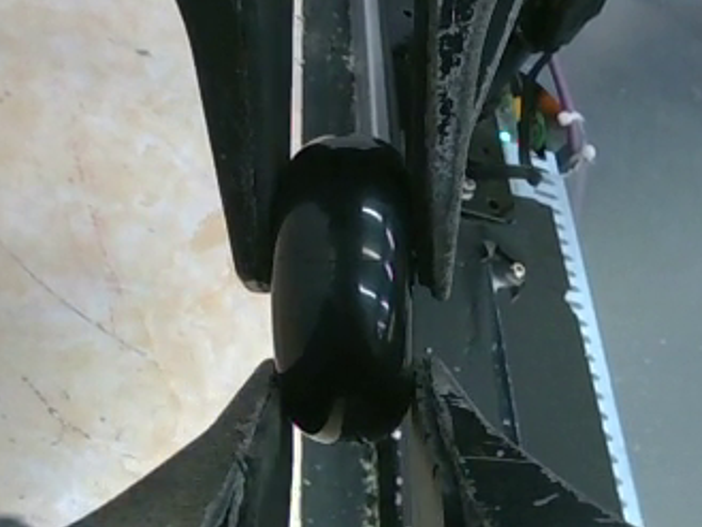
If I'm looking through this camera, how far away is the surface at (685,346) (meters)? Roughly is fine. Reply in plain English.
It's roughly 0.47 m from the lens.
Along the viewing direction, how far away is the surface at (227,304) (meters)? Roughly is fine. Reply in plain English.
Roughly 0.35 m.
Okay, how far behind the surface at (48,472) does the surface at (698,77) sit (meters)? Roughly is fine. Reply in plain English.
My estimate is 0.39 m.
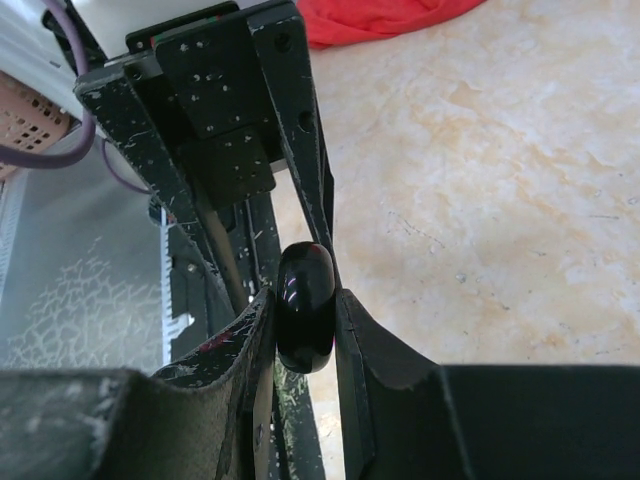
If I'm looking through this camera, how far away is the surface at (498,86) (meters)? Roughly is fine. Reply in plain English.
It's roughly 0.40 m from the lens.
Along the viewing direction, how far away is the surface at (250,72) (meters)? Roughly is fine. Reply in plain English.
Roughly 0.17 m.
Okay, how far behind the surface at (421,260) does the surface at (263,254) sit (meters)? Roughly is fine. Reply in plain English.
My estimate is 0.09 m.
